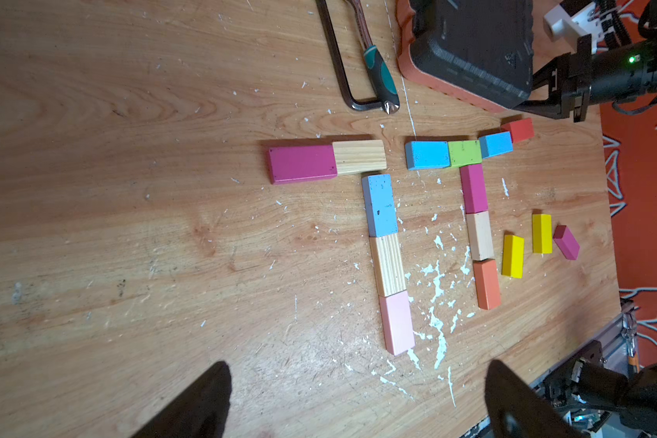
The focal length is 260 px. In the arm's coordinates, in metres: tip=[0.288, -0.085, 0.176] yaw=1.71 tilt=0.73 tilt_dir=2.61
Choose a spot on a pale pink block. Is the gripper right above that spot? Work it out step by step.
Pale pink block: at (394, 305)
Where the gripper would land: (272, 300)
Offset right in the image ≈ 0.124 m
Offset up in the image ≈ -0.015 m
Image right, in the arm's axes = (cos(yaw), sin(yaw)) = (cos(1.71), sin(1.71)) = (-0.139, 0.990)
Image up, in the arm's axes = (-sin(yaw), cos(yaw)) = (-0.990, -0.139)
Move = offset right × image right + offset up × image up = 0.124 × (-0.139, 0.990) + (-0.015) × (-0.990, -0.139) = (-0.002, 0.125) m
Goal = tip + move = (0.288, -0.085) + (-0.002, 0.125) = (0.286, 0.040) m
Distance to move = √((-0.002)² + 0.125²) = 0.125 m
Lined up (within 0.02 m)? 0.125 ≥ 0.02, so no
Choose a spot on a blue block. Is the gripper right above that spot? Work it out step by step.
Blue block: at (375, 183)
Where the gripper would land: (272, 300)
Offset right in the image ≈ 0.099 m
Offset up in the image ≈ 0.105 m
Image right, in the arm's axes = (cos(yaw), sin(yaw)) = (cos(1.71), sin(1.71)) = (-0.139, 0.990)
Image up, in the arm's axes = (-sin(yaw), cos(yaw)) = (-0.990, -0.139)
Move = offset right × image right + offset up × image up = 0.099 × (-0.139, 0.990) + 0.105 × (-0.990, -0.139) = (-0.118, 0.083) m
Goal = tip + move = (0.288, -0.085) + (-0.118, 0.083) = (0.170, -0.002) m
Distance to move = √((-0.118)² + 0.083²) = 0.144 m
Lined up (within 0.02 m)? 0.144 ≥ 0.02, so no
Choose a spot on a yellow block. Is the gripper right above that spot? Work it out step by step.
Yellow block: at (513, 242)
Where the gripper would land: (272, 300)
Offset right in the image ≈ 0.336 m
Offset up in the image ≈ 0.050 m
Image right, in the arm's axes = (cos(yaw), sin(yaw)) = (cos(1.71), sin(1.71)) = (-0.139, 0.990)
Image up, in the arm's axes = (-sin(yaw), cos(yaw)) = (-0.990, -0.139)
Move = offset right × image right + offset up × image up = 0.336 × (-0.139, 0.990) + 0.050 × (-0.990, -0.139) = (-0.096, 0.326) m
Goal = tip + move = (0.288, -0.085) + (-0.096, 0.326) = (0.192, 0.241) m
Distance to move = √((-0.096)² + 0.326²) = 0.340 m
Lined up (within 0.02 m)? 0.340 ≥ 0.02, so no
